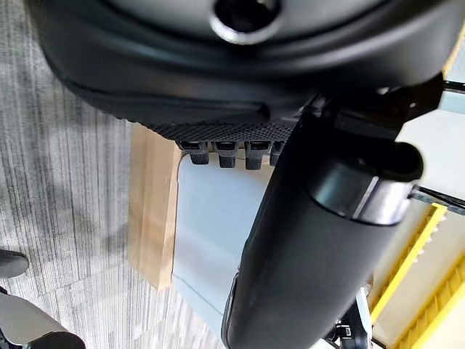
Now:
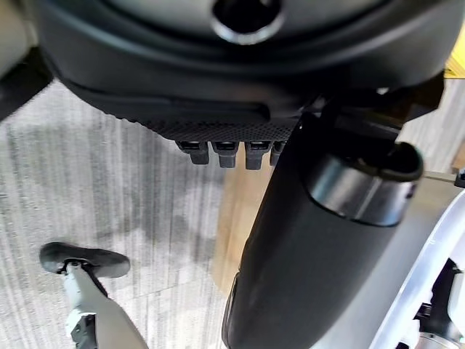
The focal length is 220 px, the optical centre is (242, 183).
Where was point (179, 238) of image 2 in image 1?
[85, 227]
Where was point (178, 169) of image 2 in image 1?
[74, 156]
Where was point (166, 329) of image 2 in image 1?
[83, 320]
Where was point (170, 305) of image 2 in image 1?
[85, 296]
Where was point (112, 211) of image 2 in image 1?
out of view
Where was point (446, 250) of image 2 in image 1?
hidden
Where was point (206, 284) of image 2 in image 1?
[124, 269]
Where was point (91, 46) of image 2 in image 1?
on the gripper
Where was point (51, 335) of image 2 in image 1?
out of view
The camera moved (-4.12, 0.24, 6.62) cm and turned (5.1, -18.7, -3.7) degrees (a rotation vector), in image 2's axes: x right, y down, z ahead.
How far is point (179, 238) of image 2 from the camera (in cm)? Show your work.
Same point in image 1: (85, 227)
Lens distortion: small
With the camera's turn undone = (85, 227) rotated by (-5.1, 18.7, 3.7) degrees = (171, 233)
Disparity in x = 171 - 179 = -8 px, too small to triangulate
Depth ≈ 60.1 cm
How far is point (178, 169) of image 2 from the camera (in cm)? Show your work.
Same point in image 1: (74, 156)
Lens distortion: small
With the camera's turn undone = (74, 156) rotated by (-5.1, 18.7, 3.7) degrees = (170, 172)
Disparity in x = 170 - 178 = -8 px, too small to triangulate
Depth ≈ 53.5 cm
